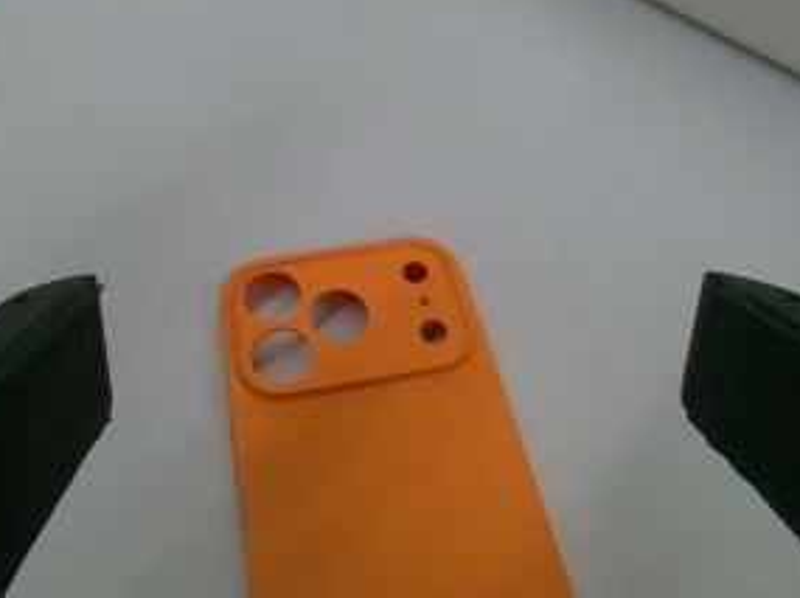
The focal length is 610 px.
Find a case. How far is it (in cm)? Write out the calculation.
Pixel: (369, 442)
Edges: (234, 447), (513, 414)
Apparent size = sqrt((513 - 234)^2 + (447 - 414)^2) = 281 px
True size: about 7.5 cm
Distance from the camera = focal length * true size / apparent size = 610 * 7.5 / 281 = 16.3 cm
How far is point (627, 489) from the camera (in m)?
0.165
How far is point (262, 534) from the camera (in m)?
0.148
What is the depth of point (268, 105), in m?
0.240
